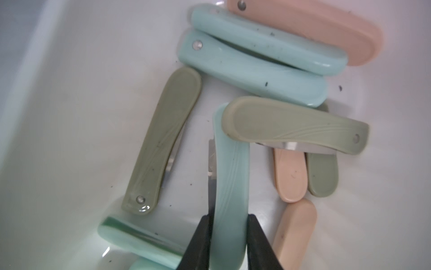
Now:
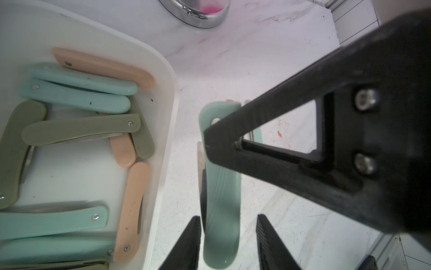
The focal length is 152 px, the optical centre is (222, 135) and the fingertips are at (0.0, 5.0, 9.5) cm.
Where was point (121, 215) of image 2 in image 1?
out of view
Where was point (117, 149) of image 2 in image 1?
[284, 170]
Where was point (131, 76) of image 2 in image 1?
[345, 35]
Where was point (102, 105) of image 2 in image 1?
[284, 91]
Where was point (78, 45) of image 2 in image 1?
out of view
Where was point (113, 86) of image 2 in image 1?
[312, 54]
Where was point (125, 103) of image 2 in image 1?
[322, 92]
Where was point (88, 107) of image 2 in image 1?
[259, 91]
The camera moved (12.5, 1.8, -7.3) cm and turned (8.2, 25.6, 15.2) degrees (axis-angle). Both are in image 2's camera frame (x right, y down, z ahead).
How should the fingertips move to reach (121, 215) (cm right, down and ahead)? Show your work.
Same point in image 1: out of view, so can't triangulate
Depth by eye ≈ 16.7 cm
Right of the camera ≈ -11.2 cm
Down from the camera ≈ 8.3 cm
Offset = (right, down, depth) - fingertips = (-11.2, 8.3, 16.7) - (0.0, 5.0, 9.5) = (-11.2, 3.3, 7.2) cm
Is that point where the fingertips would close? no
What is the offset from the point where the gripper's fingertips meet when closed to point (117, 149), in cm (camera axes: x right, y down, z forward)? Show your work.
Same point in image 1: (284, 170)
Lens distortion: small
Without the rotation = (284, 170) rotated by (-8.2, -25.6, -15.2) degrees = (224, 182)
Shift in x = 224 - 117 = 107 px
Pixels from centre = 224 - 222 = 2 px
Depth = (focal length × move right - pixels from centre × move ahead) / shift = (152 × 12.5 - 2 × (-7.3)) / 107 = (1900 - (-14.6)) / 107 = 1914.6 / 107 = 17.9 cm
Right of the camera = (x - centre x) × depth / focal length = (117 - 222) × 17.9 / 152 = -12.4 cm
Down from the camera = (y - centre y) × depth / focal length = (149 - 135) × 17.9 / 152 = 1.6 cm
Offset = (right, down, depth) - fingertips = (-12.4, 1.6, 17.9) - (0.0, 5.0, 9.5) = (-12.4, -3.4, 8.4) cm
Is that point where the fingertips would close? no
